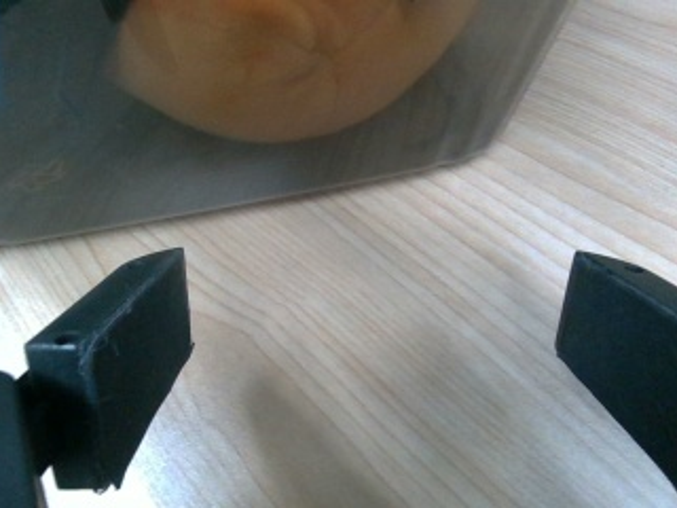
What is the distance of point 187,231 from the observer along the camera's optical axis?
5.67 inches

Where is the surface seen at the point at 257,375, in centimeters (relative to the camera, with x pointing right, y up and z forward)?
(-2.2, -3.2, 12.1)

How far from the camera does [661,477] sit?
4.24 inches

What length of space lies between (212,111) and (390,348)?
0.075m

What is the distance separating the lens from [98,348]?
63mm

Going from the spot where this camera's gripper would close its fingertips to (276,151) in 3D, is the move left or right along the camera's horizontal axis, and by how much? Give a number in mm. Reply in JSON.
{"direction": "left", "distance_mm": 23}

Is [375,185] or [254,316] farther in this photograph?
[375,185]

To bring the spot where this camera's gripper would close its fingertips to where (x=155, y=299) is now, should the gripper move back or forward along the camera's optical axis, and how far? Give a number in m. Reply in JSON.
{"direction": "back", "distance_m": 0.033}

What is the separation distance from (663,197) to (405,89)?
0.309 feet

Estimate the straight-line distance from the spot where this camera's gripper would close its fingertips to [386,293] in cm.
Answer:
2.2

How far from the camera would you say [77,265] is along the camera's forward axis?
13.8 cm

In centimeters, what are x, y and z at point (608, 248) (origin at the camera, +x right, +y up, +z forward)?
(8.0, 0.2, 13.8)

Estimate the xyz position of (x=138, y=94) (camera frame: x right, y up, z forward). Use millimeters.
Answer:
(-44, 35, 100)

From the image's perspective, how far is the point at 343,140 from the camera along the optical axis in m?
0.129

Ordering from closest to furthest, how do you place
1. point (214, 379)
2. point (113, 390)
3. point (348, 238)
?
point (113, 390) < point (214, 379) < point (348, 238)

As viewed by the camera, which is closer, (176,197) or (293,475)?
(293,475)

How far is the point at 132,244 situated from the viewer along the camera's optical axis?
14.2 cm

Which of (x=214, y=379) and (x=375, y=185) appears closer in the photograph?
(x=214, y=379)

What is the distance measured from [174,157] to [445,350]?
8.8cm

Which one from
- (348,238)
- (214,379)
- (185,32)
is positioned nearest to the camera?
(185,32)

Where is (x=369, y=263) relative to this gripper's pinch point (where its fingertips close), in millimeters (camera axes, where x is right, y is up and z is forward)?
(3, 4, 25)

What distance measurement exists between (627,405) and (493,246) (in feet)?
0.220

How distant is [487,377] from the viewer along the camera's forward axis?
12.0cm

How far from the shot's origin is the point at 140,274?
3.23 inches

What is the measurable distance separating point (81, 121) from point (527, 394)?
126mm

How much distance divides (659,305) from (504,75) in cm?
7.6

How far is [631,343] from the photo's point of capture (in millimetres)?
77
